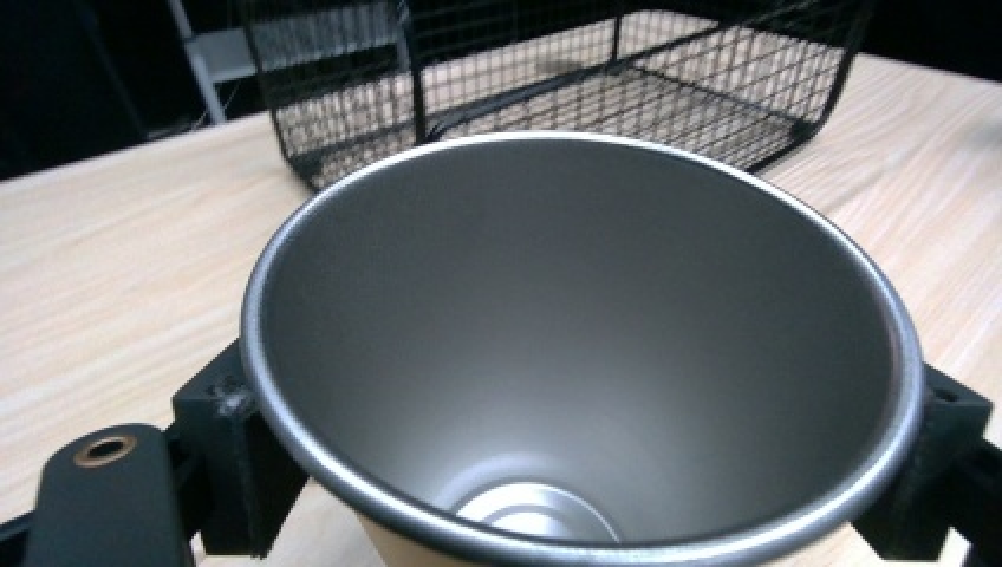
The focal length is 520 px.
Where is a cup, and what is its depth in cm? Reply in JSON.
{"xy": [580, 294], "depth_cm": 11.4}
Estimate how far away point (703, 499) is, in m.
0.092
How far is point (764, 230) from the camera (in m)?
0.088
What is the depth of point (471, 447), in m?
0.126
